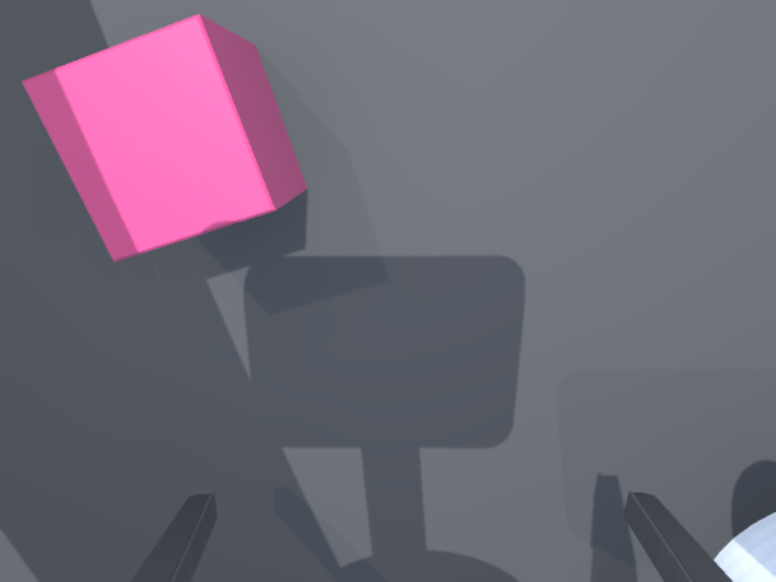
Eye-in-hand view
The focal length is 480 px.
jaw tips to the spot at (x=667, y=191) forward along the gripper's axis: 1.6 cm
lateral correction for the cube: Left
range to the cube: 7.4 cm
